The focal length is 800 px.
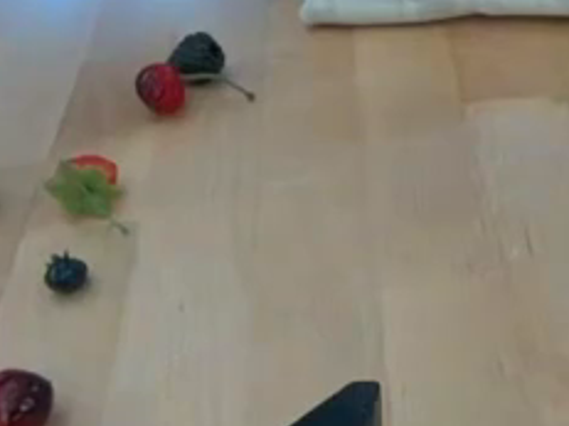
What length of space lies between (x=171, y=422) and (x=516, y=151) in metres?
0.179

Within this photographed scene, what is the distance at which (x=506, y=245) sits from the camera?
29.2 centimetres

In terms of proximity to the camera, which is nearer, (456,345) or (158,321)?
(456,345)

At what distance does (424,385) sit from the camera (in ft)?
0.828

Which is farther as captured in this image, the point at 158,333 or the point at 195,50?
the point at 195,50

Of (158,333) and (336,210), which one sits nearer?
(158,333)

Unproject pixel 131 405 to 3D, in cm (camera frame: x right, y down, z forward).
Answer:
(-4.8, 6.3, 26.8)

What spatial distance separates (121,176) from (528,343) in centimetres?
19.2

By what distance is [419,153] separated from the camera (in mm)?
341

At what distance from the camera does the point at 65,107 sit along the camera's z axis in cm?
40.9

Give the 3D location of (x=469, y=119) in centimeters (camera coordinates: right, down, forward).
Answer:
(8.3, -4.2, 35.4)

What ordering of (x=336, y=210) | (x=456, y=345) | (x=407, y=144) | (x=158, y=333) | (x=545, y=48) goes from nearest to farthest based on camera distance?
(x=456, y=345) < (x=158, y=333) < (x=336, y=210) < (x=407, y=144) < (x=545, y=48)

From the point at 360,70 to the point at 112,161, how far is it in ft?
0.406

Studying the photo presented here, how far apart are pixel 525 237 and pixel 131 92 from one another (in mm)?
211

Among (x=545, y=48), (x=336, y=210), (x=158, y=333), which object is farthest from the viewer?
(x=545, y=48)

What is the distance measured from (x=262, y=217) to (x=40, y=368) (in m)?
0.098

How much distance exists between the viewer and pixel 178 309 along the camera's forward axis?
29.7cm

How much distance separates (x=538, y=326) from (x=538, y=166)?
8.7 centimetres

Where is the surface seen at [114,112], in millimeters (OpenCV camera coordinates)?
(-77, -46, 400)

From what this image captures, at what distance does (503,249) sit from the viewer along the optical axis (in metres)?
0.291

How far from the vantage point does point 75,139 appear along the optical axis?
0.388 m

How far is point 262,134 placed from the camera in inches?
14.52

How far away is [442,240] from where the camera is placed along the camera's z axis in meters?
0.300
